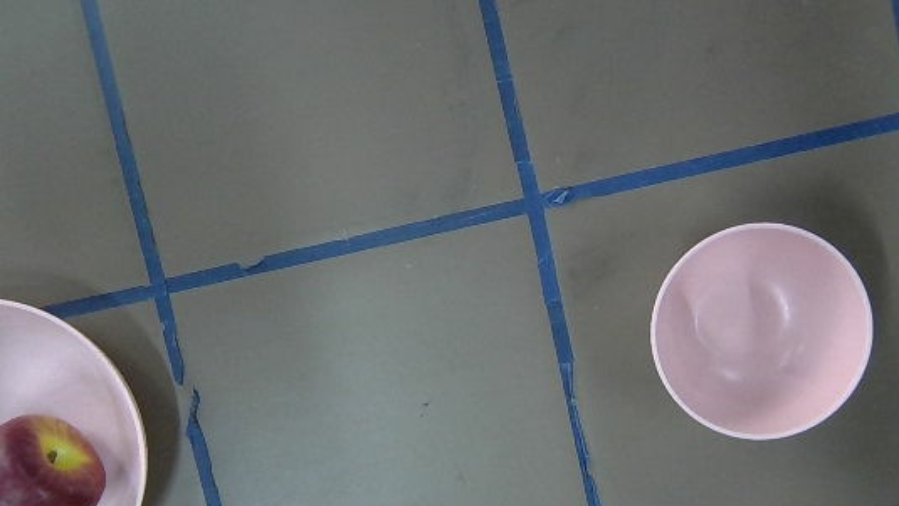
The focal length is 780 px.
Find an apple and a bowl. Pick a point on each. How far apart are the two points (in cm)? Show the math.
Apple: pixel (37, 471), depth ≈ 43.0 cm
Bowl: pixel (763, 315), depth ≈ 46.2 cm
Offset across the image ≈ 42.0 cm
Depth offset = 46.2 - 43.0 = 3.2 cm
Straight-line distance = sqrt(offset across the image^2 + depth offset^2) = sqrt(42.0^2 + 3.2^2) = 42.1 cm
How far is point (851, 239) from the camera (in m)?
0.462
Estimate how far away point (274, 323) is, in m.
0.482
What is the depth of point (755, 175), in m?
0.461
